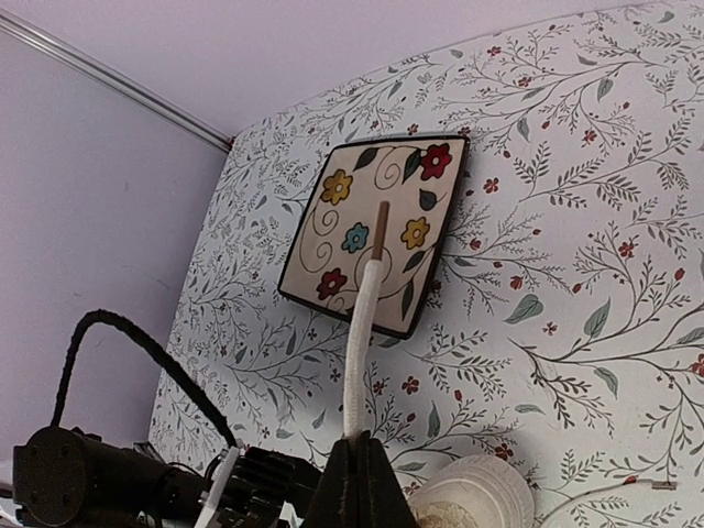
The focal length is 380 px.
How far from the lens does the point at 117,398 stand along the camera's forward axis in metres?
0.662

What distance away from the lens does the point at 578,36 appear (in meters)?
0.312

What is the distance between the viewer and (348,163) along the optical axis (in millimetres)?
467

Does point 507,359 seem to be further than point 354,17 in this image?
No

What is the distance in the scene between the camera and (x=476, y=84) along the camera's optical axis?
0.388 metres

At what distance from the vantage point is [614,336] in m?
0.224

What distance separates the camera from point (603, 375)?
0.723ft

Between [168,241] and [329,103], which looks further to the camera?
[168,241]

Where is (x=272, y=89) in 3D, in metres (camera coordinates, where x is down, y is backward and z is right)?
(-0.315, -0.628, -0.150)

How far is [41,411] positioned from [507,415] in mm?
818

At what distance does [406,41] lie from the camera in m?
0.457

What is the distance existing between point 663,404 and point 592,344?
7.2 centimetres

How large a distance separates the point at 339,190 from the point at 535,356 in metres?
0.305

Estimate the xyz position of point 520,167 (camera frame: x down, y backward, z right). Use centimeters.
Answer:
(-8.8, -32.0, 15.6)

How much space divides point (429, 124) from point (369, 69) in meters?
0.193

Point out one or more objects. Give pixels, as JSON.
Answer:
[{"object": "square floral plate", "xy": [374, 231]}, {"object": "lace", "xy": [363, 319]}]

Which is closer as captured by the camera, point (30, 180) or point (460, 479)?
point (460, 479)

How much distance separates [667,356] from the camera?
0.192 m
